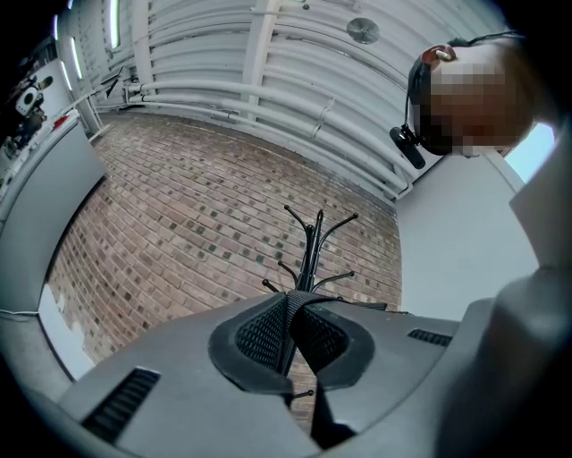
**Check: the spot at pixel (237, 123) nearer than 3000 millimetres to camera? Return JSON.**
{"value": true}

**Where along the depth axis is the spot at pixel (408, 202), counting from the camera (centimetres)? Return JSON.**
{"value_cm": 115.0}

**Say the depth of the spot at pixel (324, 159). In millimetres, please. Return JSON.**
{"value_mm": 1271}

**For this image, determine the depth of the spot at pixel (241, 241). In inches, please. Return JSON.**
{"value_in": 28.2}

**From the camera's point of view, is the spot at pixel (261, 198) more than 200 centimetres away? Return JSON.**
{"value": false}

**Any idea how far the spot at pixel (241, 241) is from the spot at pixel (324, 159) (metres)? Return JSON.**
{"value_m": 1.150}

